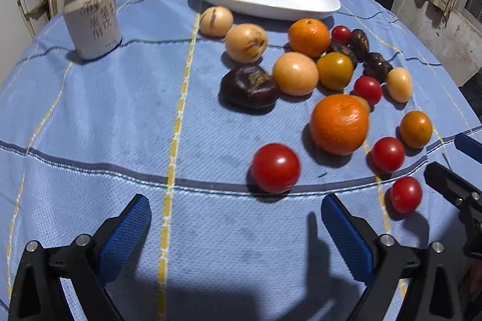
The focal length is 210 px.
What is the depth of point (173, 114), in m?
0.161
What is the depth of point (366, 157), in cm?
14.9
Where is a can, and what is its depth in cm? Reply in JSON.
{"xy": [91, 20], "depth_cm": 16.0}
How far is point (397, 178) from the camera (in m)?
0.139
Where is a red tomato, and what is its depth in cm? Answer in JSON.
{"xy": [274, 166], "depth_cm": 11.4}
